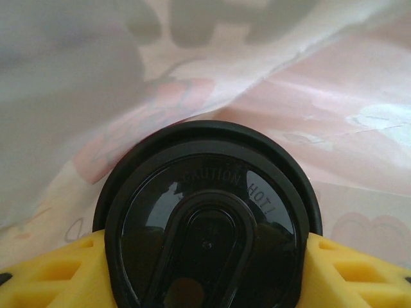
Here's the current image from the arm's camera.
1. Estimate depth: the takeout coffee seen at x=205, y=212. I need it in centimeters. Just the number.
8.3
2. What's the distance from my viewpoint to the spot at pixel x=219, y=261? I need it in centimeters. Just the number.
8.2
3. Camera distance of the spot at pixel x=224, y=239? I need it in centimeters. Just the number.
8.3
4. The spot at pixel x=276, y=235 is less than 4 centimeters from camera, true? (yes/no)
No
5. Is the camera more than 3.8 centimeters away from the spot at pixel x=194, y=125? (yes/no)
Yes
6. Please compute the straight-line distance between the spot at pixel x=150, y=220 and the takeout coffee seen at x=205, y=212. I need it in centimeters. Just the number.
1.8
